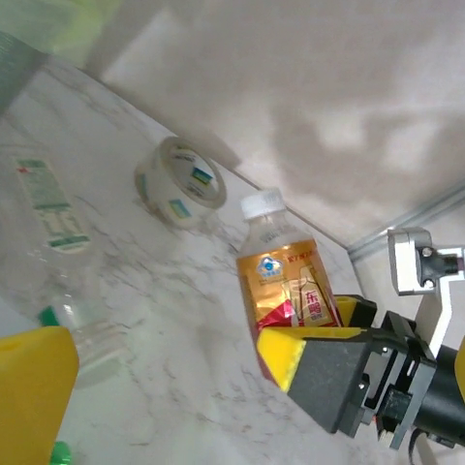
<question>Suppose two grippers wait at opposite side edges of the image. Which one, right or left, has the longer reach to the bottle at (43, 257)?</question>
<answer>right</answer>
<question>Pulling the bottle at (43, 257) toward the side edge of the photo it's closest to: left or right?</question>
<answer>left</answer>
